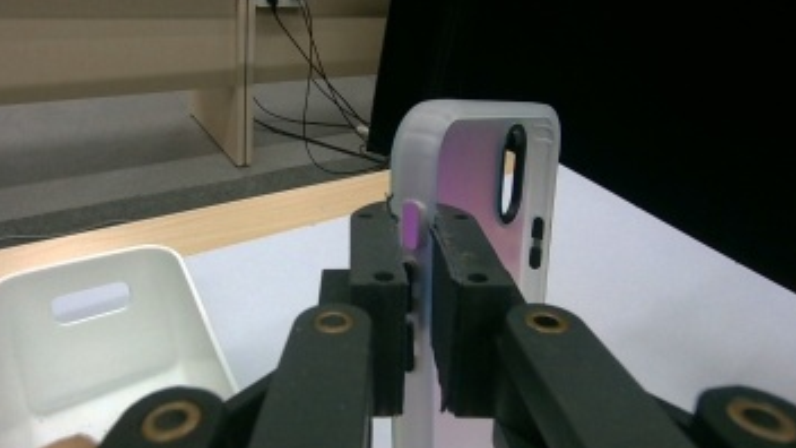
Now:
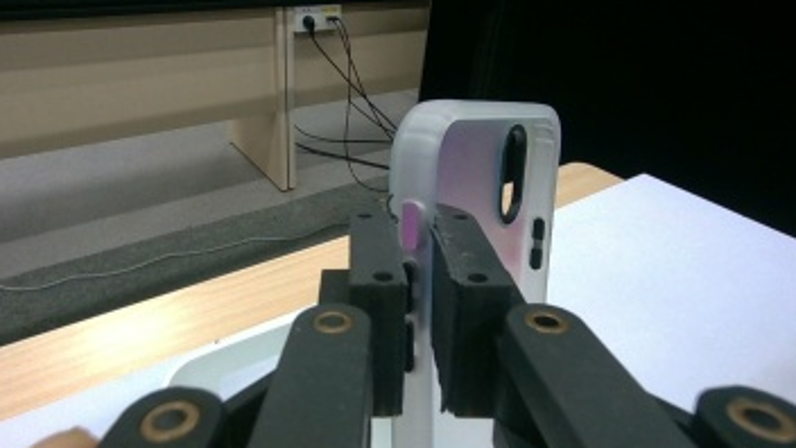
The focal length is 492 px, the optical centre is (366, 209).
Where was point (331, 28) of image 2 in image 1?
[294, 6]
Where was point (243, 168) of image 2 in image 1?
[201, 141]
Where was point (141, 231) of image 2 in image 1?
[87, 196]
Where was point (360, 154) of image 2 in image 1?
[319, 136]
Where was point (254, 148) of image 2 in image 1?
[213, 122]
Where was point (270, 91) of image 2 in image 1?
[229, 64]
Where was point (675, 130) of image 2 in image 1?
[610, 130]
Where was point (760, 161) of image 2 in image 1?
[682, 165]
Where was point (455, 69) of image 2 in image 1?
[414, 59]
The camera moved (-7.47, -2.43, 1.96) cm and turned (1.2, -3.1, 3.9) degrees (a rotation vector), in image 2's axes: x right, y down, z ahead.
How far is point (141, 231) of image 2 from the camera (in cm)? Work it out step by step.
Match in image 1: (87, 196)
Lens distortion: small
With the camera's turn undone = (87, 196) rotated by (-1.2, 3.1, -3.9) degrees = (121, 224)
Parallax in x = 121 − 141 = -20 px
Pixels from centre = 121 − 366 = -245 px
Depth = (focal length × move right − pixels from centre × move ahead) ÷ parallax = (492 × (-7.47) − (-245) × 1.96) ÷ (-20) = (-3675.24 − (-480.2)) ÷ (-20) = -3195.04 ÷ (-20) = 159.8 cm
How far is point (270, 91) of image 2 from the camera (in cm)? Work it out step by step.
Match in image 1: (229, 64)
Lens distortion: small
With the camera's turn undone = (229, 64) rotated by (-1.2, 3.1, -3.9) degrees = (249, 86)
Parallax in x = 249 − 270 = -21 px
Pixels from centre = 249 − 366 = -117 px
Depth = (focal length × move right − pixels from centre × move ahead) ÷ parallax = (492 × (-7.47) − (-117) × 1.96) ÷ (-21) = (-3675.24 − (-229.32)) ÷ (-21) = -3445.92 ÷ (-21) = 164.1 cm
